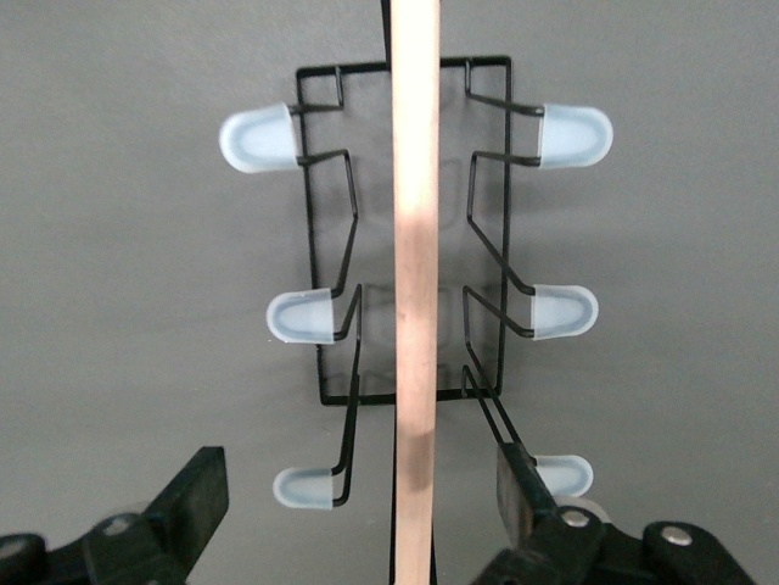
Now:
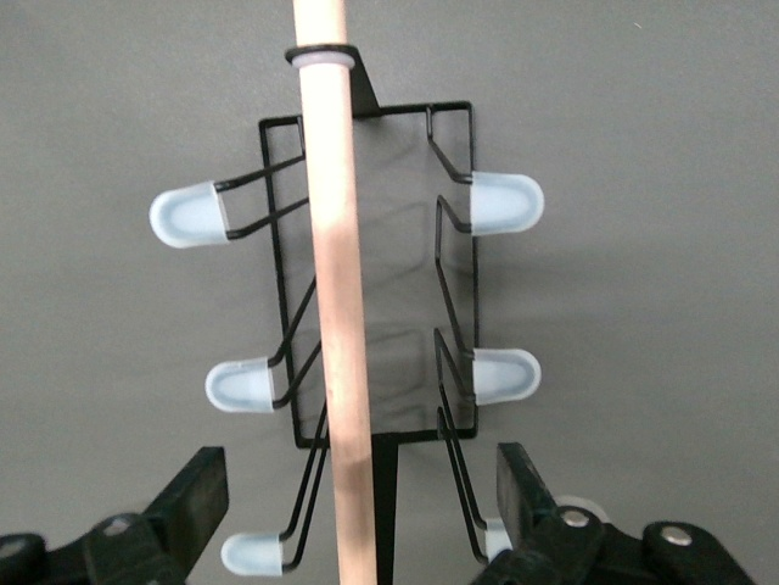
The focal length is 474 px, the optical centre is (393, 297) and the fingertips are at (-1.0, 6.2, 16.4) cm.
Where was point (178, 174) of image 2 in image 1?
[210, 124]
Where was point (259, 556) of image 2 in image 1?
[311, 489]
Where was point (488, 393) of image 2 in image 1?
[547, 328]
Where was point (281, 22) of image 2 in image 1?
out of view
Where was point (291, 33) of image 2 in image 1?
out of view
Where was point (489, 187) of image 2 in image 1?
[560, 120]
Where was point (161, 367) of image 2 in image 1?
[186, 322]
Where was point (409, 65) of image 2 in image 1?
[449, 18]
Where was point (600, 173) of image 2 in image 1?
[635, 135]
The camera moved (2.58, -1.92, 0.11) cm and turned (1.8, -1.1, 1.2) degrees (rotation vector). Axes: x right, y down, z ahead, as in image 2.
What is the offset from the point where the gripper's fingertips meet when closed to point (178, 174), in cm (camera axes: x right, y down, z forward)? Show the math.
Same point in image 1: (210, 124)
Lens distortion: small
Corrected for the turn = (210, 124) rotated by (-1.8, 1.1, -1.2) degrees = (219, 146)
Shift in x = 219 − 178 = 41 px
Pixels from centre = 219 − 393 = -174 px
Depth = (focal length × move right − pixels from centre × move ahead) ÷ shift = (474 × 2.58 − (-174) × 0.11) ÷ 41 = (1222.92 − (-19.14)) ÷ 41 = 1242.06 ÷ 41 = 30.3 cm
Right of the camera = (x − centre x) × depth ÷ focal length = (178 − 393) × 30.3 ÷ 474 = -13.7 cm
Down from the camera = (y − centre y) × depth ÷ focal length = (174 − 297) × 30.3 ÷ 474 = -7.9 cm
From the fingertips = (right, down, depth) − fingertips = (-13.7, -7.9, 30.3) − (-1.0, 6.2, 16.4) = (-12.7, -14.1, 13.9) cm
Between the fingers? no
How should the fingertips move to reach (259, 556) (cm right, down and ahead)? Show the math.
Same point in image 1: (311, 489)
Lens distortion: small
Corrected for the turn = (311, 489) rotated by (-1.8, 1.1, -1.2) degrees = (324, 508)
Shift in x = 324 − 259 = 65 px
Pixels from centre = 324 − 393 = -69 px
Depth = (focal length × move right − pixels from centre × move ahead) ÷ shift = (474 × 2.58 − (-69) × 0.11) ÷ 65 = (1222.92 − (-7.59)) ÷ 65 = 1230.51 ÷ 65 = 18.9 cm
Right of the camera = (x − centre x) × depth ÷ focal length = (259 − 393) × 18.9 ÷ 474 = -5.3 cm
Down from the camera = (y − centre y) × depth ÷ focal length = (556 − 297) × 18.9 ÷ 474 = 10.3 cm
From the fingertips = (right, down, depth) − fingertips = (-5.3, 10.3, 18.9) − (-1.0, 6.2, 16.4) = (-4.3, 4.1, 2.5) cm
Between the fingers? no
